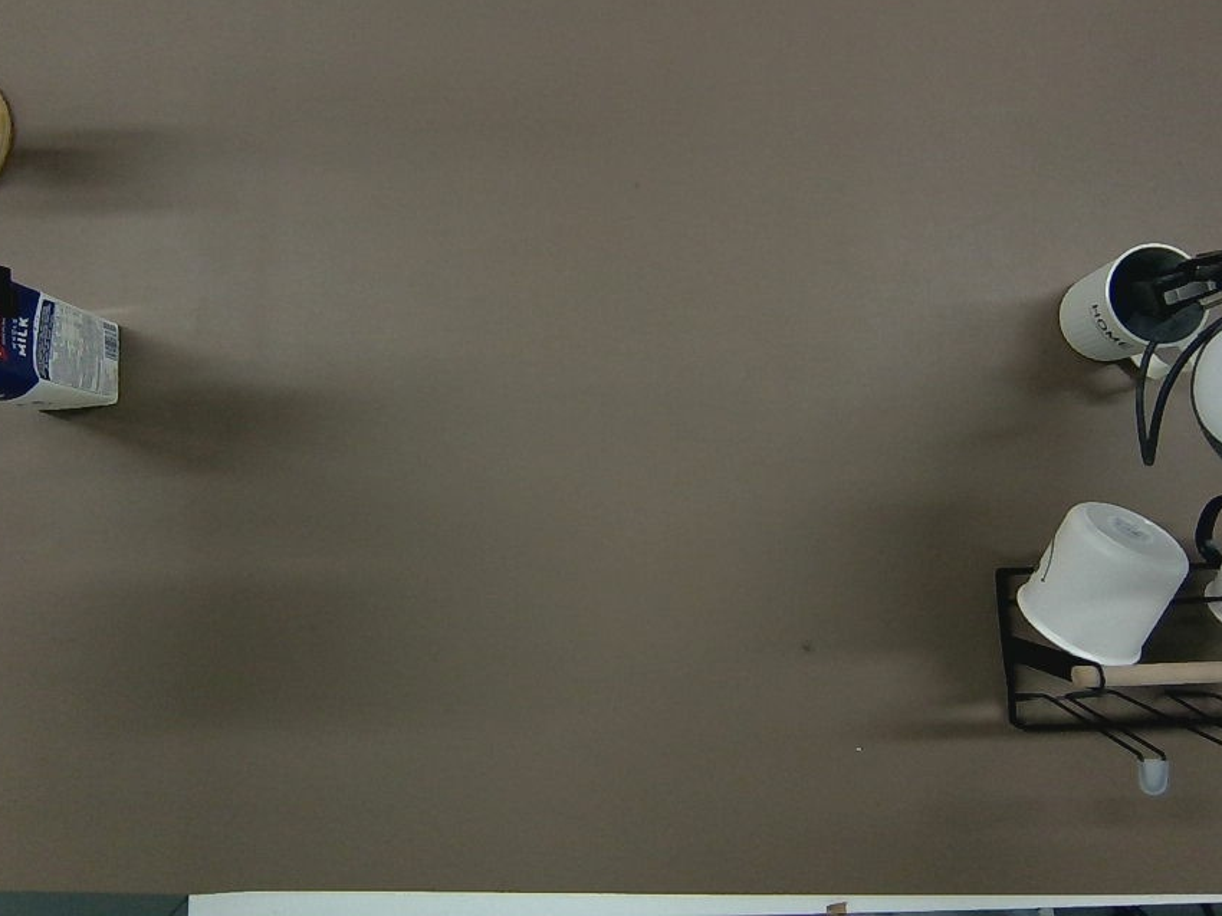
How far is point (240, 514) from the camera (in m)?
0.844
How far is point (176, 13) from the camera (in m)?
0.893
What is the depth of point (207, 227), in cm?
87.5
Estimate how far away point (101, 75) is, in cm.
88.7
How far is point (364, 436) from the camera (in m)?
0.852
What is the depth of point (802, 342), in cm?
86.4
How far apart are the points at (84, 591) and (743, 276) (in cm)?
62.8
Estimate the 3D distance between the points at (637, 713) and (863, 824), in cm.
20.7
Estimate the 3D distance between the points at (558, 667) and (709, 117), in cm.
50.2
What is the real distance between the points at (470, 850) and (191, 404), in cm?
44.4
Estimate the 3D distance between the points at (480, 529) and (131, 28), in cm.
55.3
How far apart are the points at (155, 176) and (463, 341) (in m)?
0.315
